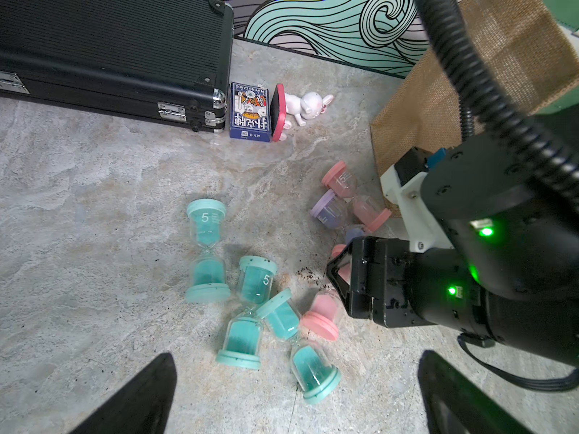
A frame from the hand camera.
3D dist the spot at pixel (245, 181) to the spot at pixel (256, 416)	25.5cm
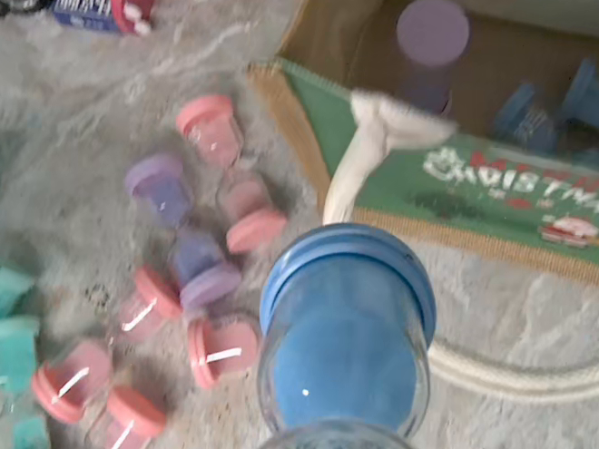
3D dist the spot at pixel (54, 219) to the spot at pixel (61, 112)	8.0cm
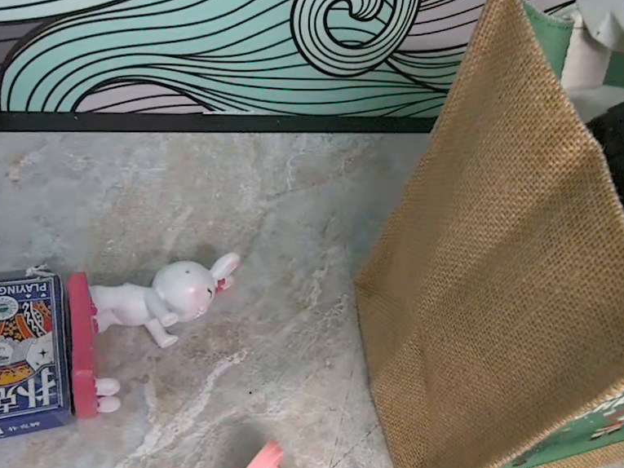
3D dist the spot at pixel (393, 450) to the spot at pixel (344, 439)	3.5cm
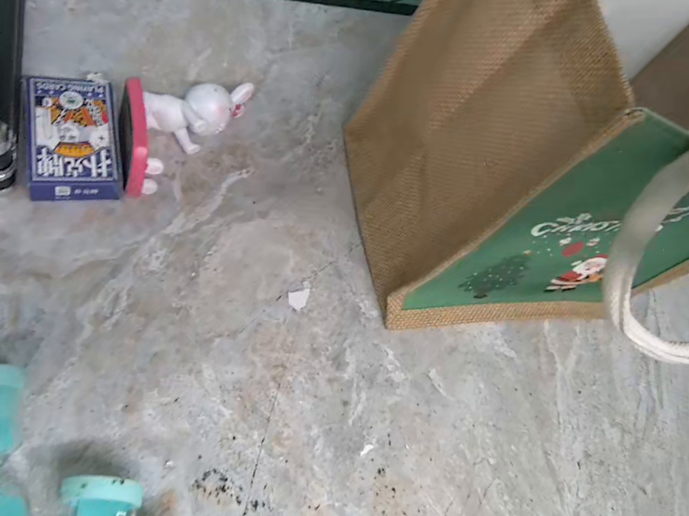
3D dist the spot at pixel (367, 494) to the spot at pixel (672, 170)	25.5cm
